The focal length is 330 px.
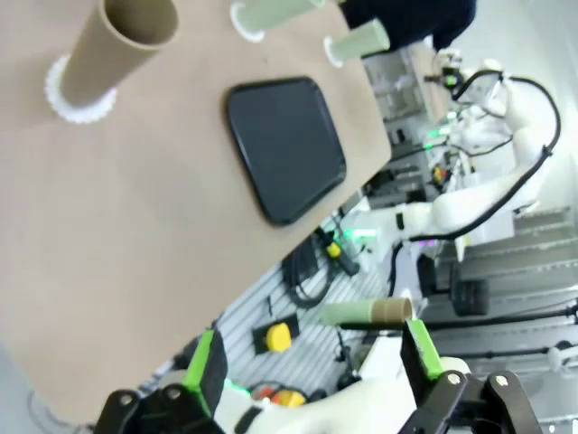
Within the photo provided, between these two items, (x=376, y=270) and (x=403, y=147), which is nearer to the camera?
(x=376, y=270)

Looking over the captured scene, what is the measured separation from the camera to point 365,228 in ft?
3.515

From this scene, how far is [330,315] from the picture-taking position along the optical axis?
35.21 inches

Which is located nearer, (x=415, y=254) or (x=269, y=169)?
(x=269, y=169)

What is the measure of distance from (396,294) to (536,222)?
446.8 cm

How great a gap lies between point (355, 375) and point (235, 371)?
48.6 centimetres

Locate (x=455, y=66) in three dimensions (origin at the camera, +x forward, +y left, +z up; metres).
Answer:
(0.961, -0.580, 0.543)

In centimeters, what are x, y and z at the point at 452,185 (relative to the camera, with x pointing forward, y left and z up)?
(244.3, -132.3, 29.6)

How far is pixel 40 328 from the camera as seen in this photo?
264 millimetres

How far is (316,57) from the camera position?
2.610 ft

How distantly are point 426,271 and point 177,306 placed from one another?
2.637 metres

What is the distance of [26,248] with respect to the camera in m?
0.267

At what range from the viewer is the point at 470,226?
2.816 ft

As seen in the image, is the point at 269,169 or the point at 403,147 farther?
the point at 403,147

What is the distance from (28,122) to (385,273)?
1264 millimetres

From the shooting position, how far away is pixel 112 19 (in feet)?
0.881

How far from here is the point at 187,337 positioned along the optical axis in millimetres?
414

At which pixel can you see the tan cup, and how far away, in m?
[122,45], 0.223 m
